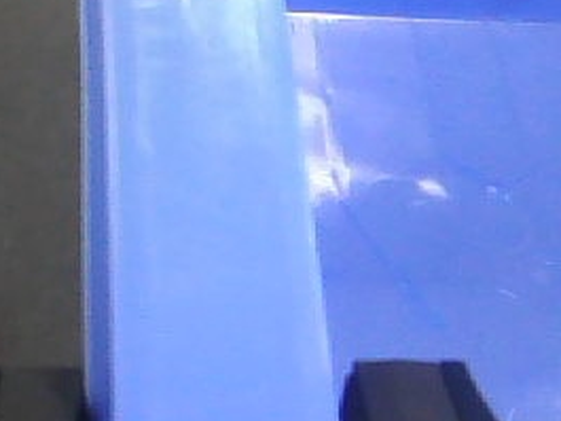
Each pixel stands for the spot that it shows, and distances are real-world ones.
Pixel (494, 305) to pixel (263, 290), how far?
21.4 centimeters
What distance separates pixel (318, 92) from pixel (49, 62)?
20.9 centimeters
depth of pixel (394, 155)
32.0 centimeters
I'm trying to tell which is farther from the camera, pixel (193, 407) or pixel (553, 191).
Pixel (553, 191)
Measure pixel (193, 407) to pixel (553, 191), straight line.
24.9 centimeters
Quick one: depth of pixel (494, 305)?
30.8 centimeters
